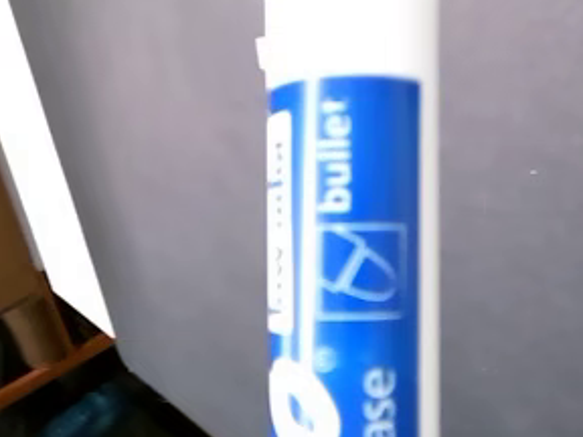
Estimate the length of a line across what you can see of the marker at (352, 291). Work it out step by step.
Actual size ≈ 2.0 cm
Opposite edges: (267, 291), (437, 291)
Size in pixels = 437 − 267 = 170 px
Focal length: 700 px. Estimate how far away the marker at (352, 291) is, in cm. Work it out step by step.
Depth = focal length × actual size ÷ size in pixels = 700 × 2.0 ÷ 170 = 8.2 cm
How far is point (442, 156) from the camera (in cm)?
17.5
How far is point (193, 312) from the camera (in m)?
0.315
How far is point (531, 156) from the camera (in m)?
0.154
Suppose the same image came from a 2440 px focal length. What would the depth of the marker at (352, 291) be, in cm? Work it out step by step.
Depth = focal length × actual size ÷ size in pixels = 2440 × 2.0 ÷ 170 = 28.7 cm
